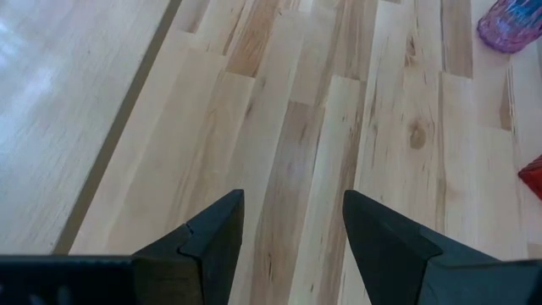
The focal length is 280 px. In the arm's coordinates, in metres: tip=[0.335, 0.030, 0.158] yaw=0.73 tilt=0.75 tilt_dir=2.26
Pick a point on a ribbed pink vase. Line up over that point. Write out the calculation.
Ribbed pink vase: at (509, 29)
Where the gripper would land: (277, 242)
Offset right in the image ≈ 0.293 m
Offset up in the image ≈ 0.254 m
Image right, in the arm's axes = (cos(yaw), sin(yaw)) = (cos(0.73), sin(0.73)) = (0.745, 0.667)
Image up, in the arm's axes = (-sin(yaw), cos(yaw)) = (-0.667, 0.745)
Move = offset right × image right + offset up × image up = 0.293 × (0.745, 0.667) + 0.254 × (-0.667, 0.745) = (0.049, 0.385) m
Goal = tip + move = (0.335, 0.030) + (0.049, 0.385) = (0.384, 0.415) m
Distance to move = √(0.049² + 0.385²) = 0.388 m
Lined up before the move (within 0.02 m)? 0.388 ≥ 0.02, so no
